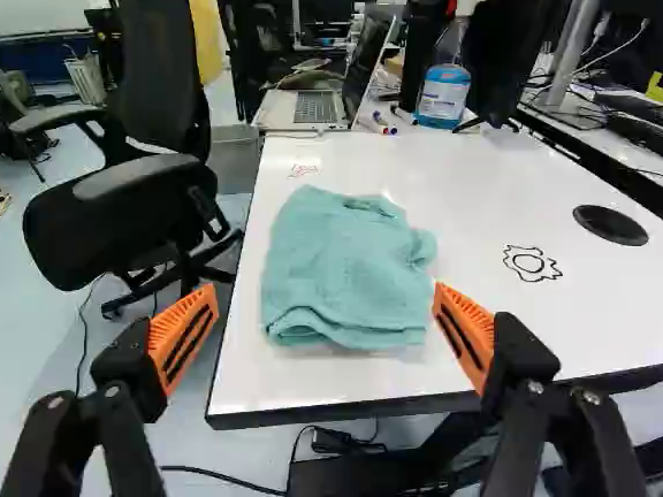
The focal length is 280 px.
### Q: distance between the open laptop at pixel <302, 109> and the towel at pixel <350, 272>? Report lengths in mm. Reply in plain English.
The estimated distance from the towel at pixel <350, 272> to the open laptop at pixel <302, 109> is 558 millimeters.

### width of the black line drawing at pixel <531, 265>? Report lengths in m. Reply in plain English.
The span of the black line drawing at pixel <531, 265> from edge to edge is 0.063 meters.

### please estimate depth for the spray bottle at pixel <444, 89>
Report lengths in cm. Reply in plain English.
The distance from the camera to the spray bottle at pixel <444, 89> is 59.6 centimeters.

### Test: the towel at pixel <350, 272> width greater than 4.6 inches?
yes

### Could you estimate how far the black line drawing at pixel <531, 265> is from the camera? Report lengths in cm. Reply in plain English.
The black line drawing at pixel <531, 265> lies at roughly 31.4 centimeters from the camera.

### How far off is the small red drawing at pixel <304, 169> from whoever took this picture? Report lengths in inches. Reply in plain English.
Measured from the camera, the small red drawing at pixel <304, 169> is 18.8 inches away.

